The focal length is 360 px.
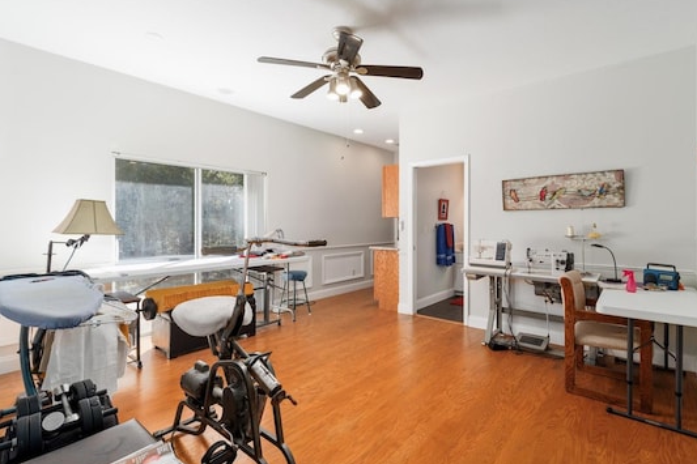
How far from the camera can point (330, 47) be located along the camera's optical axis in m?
3.06

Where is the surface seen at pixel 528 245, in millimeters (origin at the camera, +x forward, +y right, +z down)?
(3674, 1937, 137)

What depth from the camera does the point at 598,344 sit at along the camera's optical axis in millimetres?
2361

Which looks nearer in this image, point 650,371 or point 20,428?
point 20,428

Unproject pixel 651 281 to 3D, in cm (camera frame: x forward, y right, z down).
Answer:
(261, 237, 39)

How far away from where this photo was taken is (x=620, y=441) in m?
1.95

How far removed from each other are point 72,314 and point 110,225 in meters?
1.98

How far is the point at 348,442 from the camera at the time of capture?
2.08 metres

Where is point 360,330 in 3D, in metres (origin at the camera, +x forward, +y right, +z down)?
(4.18, 0.16, 1.14)

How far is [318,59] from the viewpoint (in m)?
3.34

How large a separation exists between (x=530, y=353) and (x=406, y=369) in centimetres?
126

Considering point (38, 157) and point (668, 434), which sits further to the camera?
point (38, 157)

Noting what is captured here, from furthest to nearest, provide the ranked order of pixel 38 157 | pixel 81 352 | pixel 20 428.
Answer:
pixel 38 157, pixel 81 352, pixel 20 428

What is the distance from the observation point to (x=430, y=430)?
2.15m

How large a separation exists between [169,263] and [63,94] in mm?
1844

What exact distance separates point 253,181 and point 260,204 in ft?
1.17

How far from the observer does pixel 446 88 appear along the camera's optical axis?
3.90 meters

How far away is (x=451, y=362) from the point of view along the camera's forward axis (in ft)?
10.3

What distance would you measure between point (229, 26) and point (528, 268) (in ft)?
11.1

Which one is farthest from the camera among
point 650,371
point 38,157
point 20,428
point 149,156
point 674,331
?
point 149,156

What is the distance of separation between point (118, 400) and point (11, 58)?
2994 mm

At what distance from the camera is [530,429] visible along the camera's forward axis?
2.10 metres
